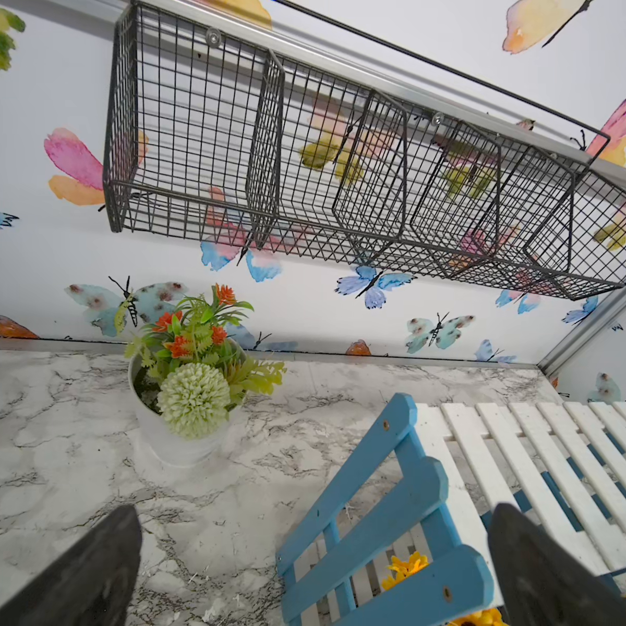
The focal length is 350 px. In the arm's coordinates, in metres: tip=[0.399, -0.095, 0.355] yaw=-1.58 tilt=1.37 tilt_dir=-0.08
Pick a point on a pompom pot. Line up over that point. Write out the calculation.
Pompom pot: pixel (181, 402)
Where the gripper would land: below the image
Offset right in the image ≈ -0.058 m
Offset up in the image ≈ 0.154 m
Image right, in the arm's axes = (cos(yaw), sin(yaw)) = (cos(-1.58), sin(-1.58)) = (-0.009, -1.000)
Image up, in the arm's axes = (-sin(yaw), cos(yaw)) = (1.000, -0.009)
Move = offset right × image right + offset up × image up = -0.058 × (-0.009, -1.000) + 0.154 × (1.000, -0.009) = (0.155, 0.057) m
New position = tip + move = (0.399, -0.095) + (0.155, 0.057) = (0.554, -0.038) m
Distance to move = √(0.155² + 0.057²) = 0.165 m
Already lined up (within 0.02 m)? 0.165 ≥ 0.02, so no
